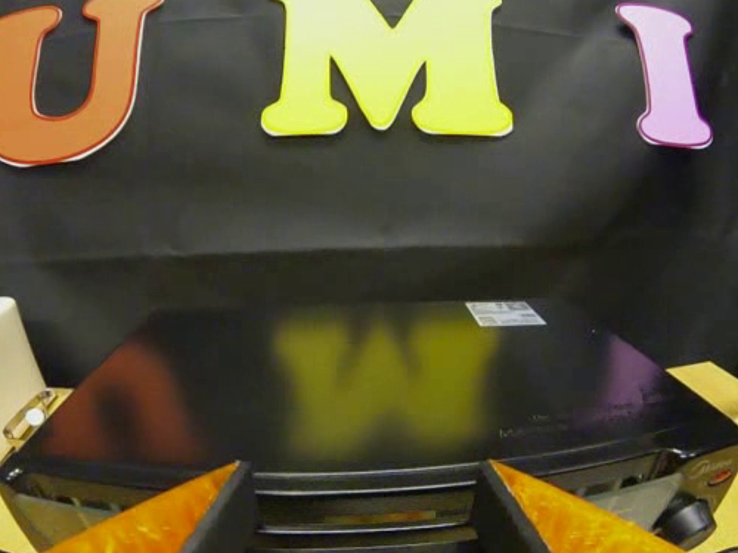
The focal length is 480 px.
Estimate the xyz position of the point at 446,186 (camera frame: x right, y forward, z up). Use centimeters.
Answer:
(9.9, 58.9, 13.2)

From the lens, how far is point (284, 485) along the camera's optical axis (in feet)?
0.46

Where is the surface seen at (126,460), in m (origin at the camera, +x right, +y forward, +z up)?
(-0.090, 0.145, -0.076)

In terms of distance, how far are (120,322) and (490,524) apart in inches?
22.66

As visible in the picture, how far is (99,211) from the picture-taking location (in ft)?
1.74

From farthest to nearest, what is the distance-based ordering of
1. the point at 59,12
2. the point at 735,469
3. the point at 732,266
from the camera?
the point at 732,266
the point at 59,12
the point at 735,469

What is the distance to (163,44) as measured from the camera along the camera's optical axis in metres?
0.50

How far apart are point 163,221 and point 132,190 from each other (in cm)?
6.3

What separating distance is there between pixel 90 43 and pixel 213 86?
0.674 ft

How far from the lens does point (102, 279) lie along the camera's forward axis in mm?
546

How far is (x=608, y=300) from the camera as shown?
2.130 ft

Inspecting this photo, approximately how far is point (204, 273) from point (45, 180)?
0.885 ft

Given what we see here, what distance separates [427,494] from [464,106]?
21.79 inches

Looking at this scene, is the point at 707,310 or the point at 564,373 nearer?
the point at 564,373

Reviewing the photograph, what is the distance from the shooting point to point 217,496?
0.12 metres

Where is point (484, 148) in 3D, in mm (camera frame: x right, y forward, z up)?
(150, 583, 191)

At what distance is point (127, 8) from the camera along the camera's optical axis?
48.0cm

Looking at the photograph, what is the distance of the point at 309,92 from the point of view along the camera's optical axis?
55.0cm

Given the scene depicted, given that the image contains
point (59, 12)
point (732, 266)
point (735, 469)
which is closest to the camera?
point (735, 469)

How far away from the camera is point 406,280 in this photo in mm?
606

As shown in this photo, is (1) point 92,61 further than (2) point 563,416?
Yes

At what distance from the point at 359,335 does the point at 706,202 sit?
673mm

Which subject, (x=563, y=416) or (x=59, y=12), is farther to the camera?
(x=59, y=12)
